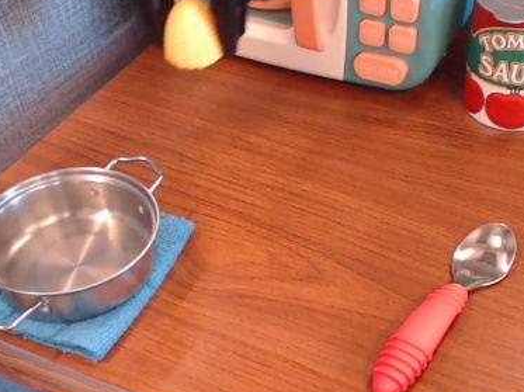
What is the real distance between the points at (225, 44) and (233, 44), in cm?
0.5
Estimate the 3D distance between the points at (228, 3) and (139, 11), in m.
0.06
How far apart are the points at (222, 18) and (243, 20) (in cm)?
3.0
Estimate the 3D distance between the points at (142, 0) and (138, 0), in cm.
0.3
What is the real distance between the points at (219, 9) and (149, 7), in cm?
4.5
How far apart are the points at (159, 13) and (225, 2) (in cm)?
5.0
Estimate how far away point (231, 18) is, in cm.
51.1
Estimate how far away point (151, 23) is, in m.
0.53
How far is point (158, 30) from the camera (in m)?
0.53
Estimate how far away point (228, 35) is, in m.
0.52
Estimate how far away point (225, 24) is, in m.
0.52
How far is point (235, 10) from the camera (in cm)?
50.6
